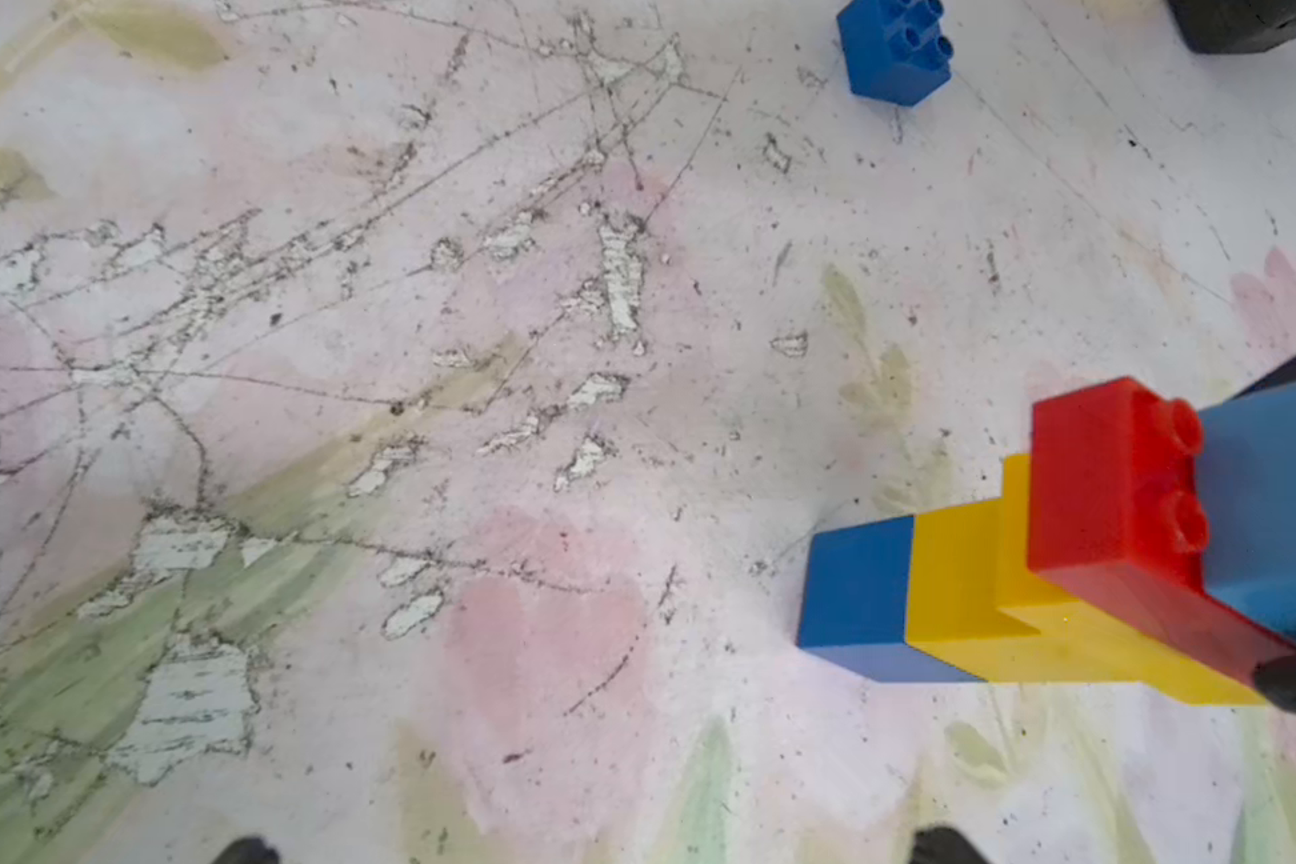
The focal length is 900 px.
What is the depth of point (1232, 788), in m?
0.322
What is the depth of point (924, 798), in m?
0.257
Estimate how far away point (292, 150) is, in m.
0.221
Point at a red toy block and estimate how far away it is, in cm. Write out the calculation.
Location: (1116, 536)
Opposite edges: (1070, 393), (1182, 653)
Apparent span = sqrt((1182 - 1070)**2 + (653 - 393)**2) = 283 px
Real span ~ 4.9 cm
Depth = focal length * real span / apparent span = 900 * 4.9 / 283 = 15.6 cm
